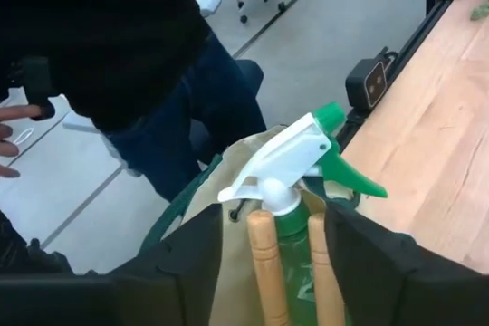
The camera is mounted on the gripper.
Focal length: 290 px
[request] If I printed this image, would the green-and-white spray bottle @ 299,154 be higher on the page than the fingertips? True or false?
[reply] True.
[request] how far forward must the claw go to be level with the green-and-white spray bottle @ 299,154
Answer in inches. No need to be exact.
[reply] Approx. 3 inches.
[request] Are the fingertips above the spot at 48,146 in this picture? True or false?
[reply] False.
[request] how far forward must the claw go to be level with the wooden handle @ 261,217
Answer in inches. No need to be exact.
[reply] Approx. 2 inches.
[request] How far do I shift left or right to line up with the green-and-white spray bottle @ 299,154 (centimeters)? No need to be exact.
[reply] Right 2 centimeters.
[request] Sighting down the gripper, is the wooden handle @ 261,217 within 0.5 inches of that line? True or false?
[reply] False.
